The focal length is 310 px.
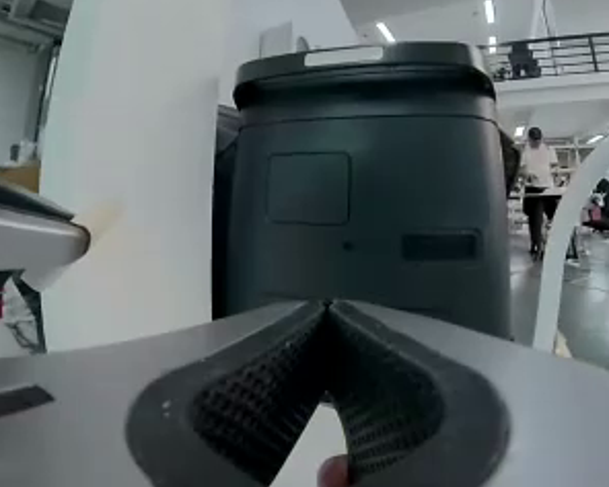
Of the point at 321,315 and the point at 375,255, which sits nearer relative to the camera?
the point at 321,315

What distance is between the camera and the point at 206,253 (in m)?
0.570

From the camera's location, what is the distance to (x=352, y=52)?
16.32 inches

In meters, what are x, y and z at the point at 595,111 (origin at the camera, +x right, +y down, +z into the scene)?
(4.995, -1.899, 3.692)

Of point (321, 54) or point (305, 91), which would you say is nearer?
point (321, 54)

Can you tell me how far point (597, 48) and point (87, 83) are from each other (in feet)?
21.562

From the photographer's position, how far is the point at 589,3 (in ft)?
9.542

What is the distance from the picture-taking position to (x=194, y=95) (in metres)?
0.484

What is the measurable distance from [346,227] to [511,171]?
3.645 ft

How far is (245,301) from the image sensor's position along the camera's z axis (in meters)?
0.628

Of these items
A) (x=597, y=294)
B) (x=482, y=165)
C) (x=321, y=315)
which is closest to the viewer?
(x=321, y=315)

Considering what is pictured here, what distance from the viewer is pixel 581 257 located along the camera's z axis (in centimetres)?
297.7

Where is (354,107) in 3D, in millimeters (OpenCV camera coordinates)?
(86, -228, 487)

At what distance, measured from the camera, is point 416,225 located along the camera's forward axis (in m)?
0.486

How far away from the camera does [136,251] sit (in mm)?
451

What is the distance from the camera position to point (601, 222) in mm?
3803

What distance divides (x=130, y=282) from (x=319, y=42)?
2589mm

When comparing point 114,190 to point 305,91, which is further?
point 305,91

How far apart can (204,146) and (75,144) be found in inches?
8.73

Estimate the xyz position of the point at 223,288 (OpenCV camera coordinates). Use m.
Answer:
(-0.169, 0.098, 0.667)

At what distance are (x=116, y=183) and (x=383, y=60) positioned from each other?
0.438m

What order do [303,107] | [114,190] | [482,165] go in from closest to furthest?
1. [114,190]
2. [482,165]
3. [303,107]

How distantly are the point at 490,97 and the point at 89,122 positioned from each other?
64.5cm
